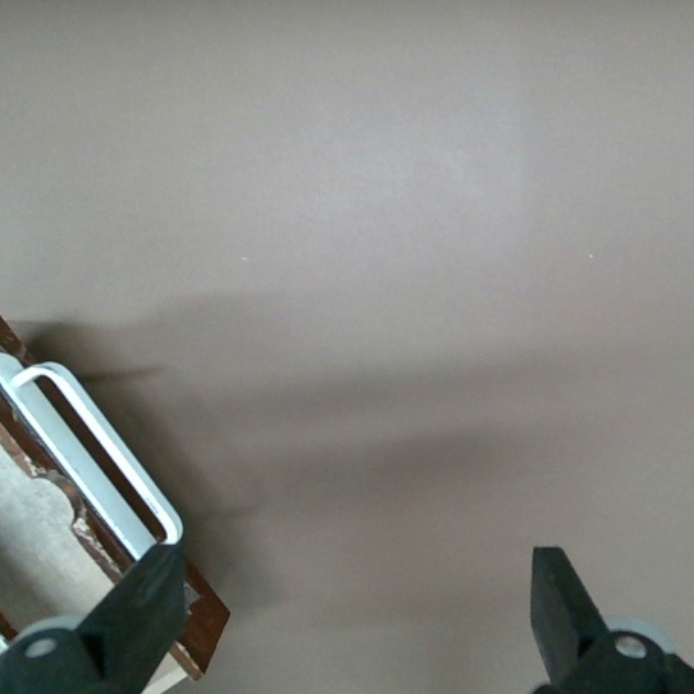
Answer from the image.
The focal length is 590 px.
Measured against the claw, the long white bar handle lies left.
